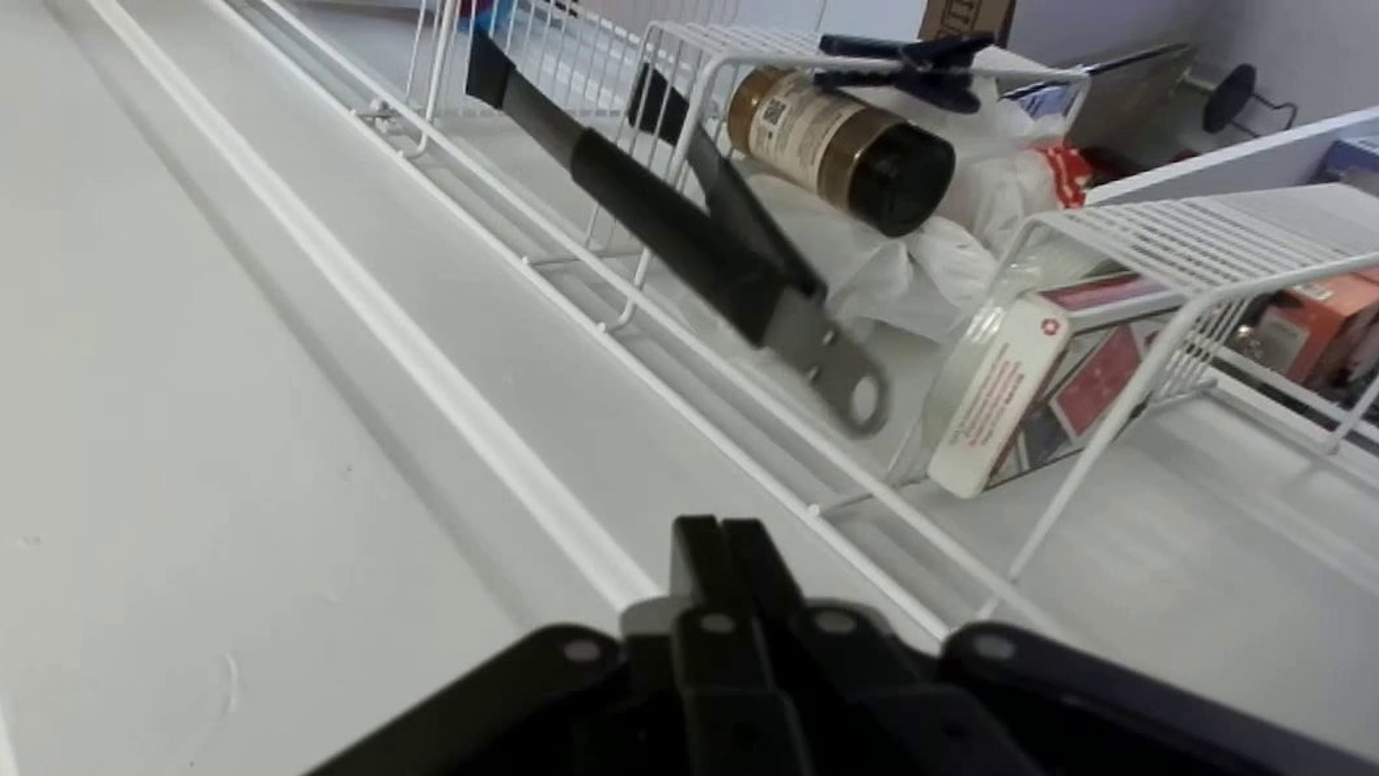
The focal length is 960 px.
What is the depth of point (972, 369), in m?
0.30
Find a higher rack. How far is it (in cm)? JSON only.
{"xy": [1209, 236], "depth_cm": 31.3}
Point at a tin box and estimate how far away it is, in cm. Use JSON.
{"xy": [1015, 391], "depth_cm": 28.2}
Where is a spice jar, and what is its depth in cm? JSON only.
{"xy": [818, 138], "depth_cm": 41.9}
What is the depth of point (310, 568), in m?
0.29
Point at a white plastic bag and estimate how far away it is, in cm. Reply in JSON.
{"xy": [898, 249], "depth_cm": 42.7}
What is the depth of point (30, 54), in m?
0.57
